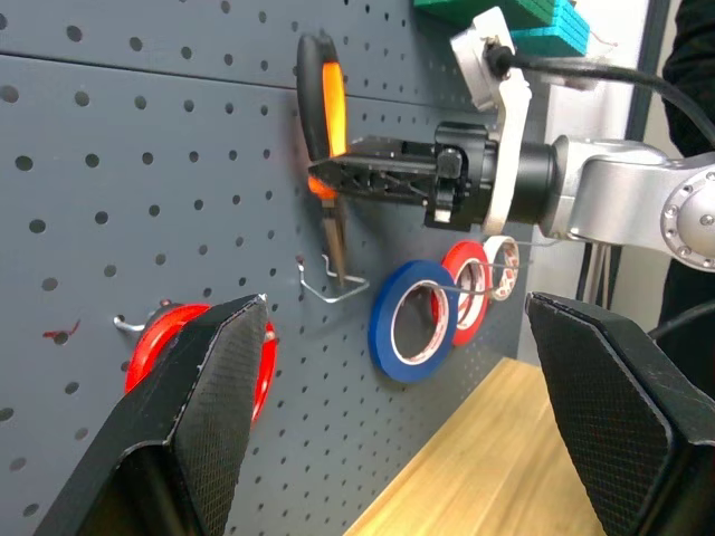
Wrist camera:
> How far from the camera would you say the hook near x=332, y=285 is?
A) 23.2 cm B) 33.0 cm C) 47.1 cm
B
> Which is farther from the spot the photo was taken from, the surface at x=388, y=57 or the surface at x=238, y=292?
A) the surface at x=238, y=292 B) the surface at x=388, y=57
B
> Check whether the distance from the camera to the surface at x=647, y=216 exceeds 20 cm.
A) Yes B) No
A
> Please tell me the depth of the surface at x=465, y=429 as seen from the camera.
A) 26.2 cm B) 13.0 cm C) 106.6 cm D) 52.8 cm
D
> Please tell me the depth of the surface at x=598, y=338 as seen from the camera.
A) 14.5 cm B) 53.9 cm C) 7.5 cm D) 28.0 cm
C
